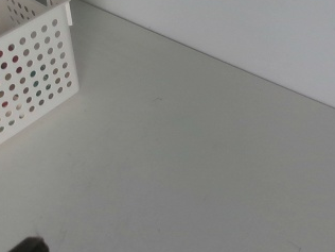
depth reading for the point at <244, 132>:
61.2 cm
measured depth of the point at <38, 175>:
58.2 cm
which nearer the point at <143, 99> vs the point at <184, 224>:
the point at <184, 224>
line length the point at <244, 132> to the point at <67, 87>:
24.5 cm
the point at <200, 129> z-depth:
62.1 cm
distance from the point at <143, 99> to the point at <200, 129>:
9.9 cm
the point at <67, 87> camera range:
65.2 cm
